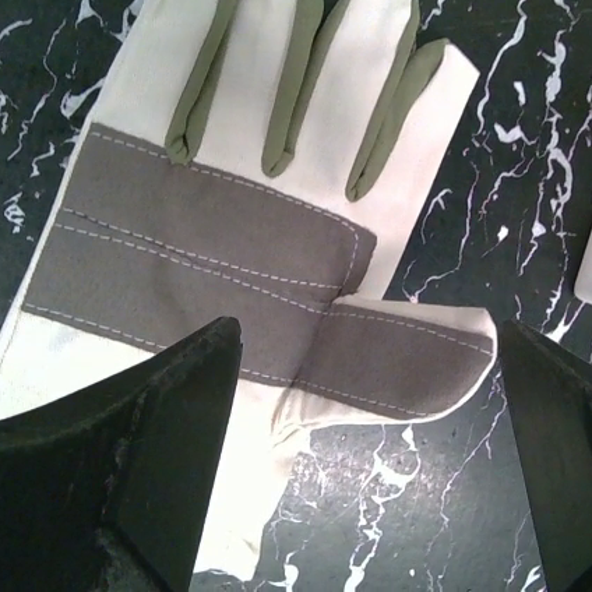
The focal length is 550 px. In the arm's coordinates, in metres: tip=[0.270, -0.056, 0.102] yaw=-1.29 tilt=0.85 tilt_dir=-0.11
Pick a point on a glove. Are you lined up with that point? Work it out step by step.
Glove: pixel (306, 134)
Spot straight below the gripper: (293, 288)
Error right in the picture ≈ 0.007 m
Error up in the picture ≈ 0.063 m
Picture right, in the arm's axes = (cos(yaw), sin(yaw)) = (cos(-1.29), sin(-1.29)) = (0.277, -0.961)
Picture up, in the arm's axes = (-sin(yaw), cos(yaw)) = (0.961, 0.277)
Move = error right · picture right + error up · picture up = 0.007 · (0.277, -0.961) + 0.063 · (0.961, 0.277) = (0.062, 0.011) m
Goal = tip + move = (0.270, -0.056) + (0.062, 0.011) = (0.332, -0.045) m
Distance to move = √(0.062² + 0.011²) = 0.063 m
Lined up (within 0.02 m)? 0.063 ≥ 0.02, so no
